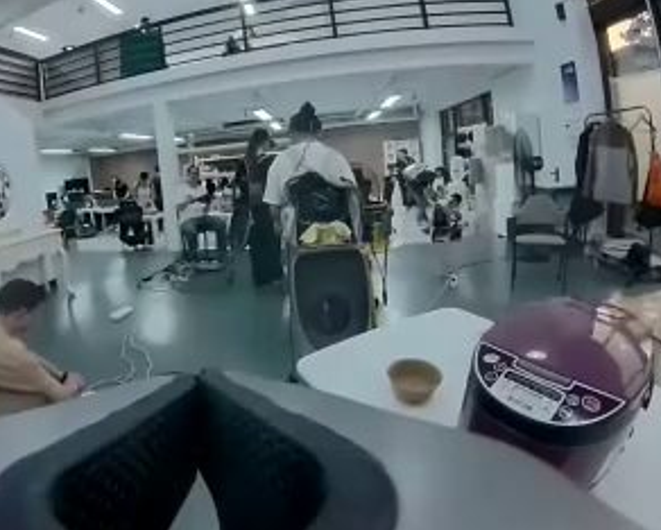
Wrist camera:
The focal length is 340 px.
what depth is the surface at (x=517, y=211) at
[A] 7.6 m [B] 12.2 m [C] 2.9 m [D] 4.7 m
[D] 4.7 m
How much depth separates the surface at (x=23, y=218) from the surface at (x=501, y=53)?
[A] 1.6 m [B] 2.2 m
[A] 1.6 m
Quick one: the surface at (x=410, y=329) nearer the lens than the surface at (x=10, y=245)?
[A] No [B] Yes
[B] Yes
